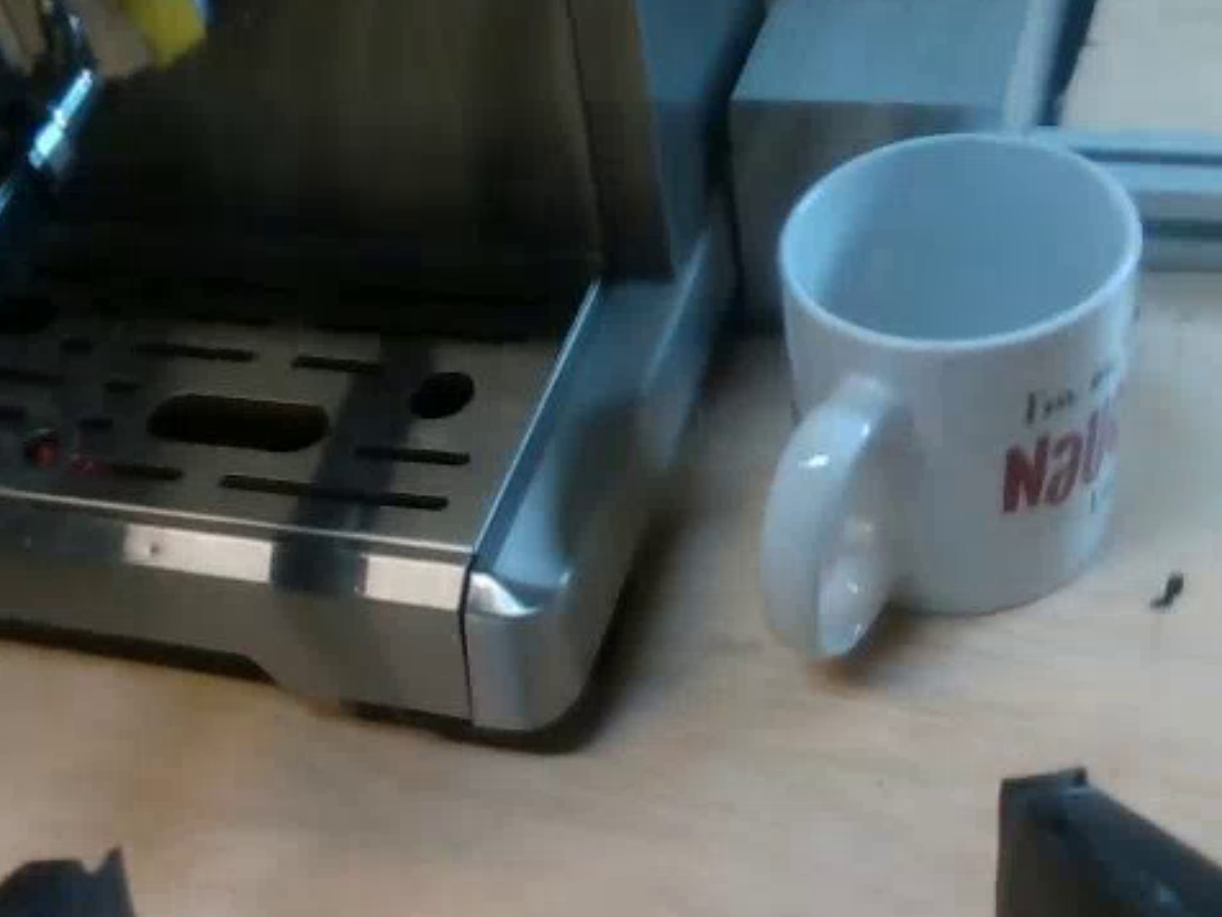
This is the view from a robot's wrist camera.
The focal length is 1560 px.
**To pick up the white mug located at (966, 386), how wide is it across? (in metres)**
0.076 metres

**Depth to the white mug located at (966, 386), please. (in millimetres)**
351 millimetres

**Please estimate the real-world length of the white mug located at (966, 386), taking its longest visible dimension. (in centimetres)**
12.0 centimetres

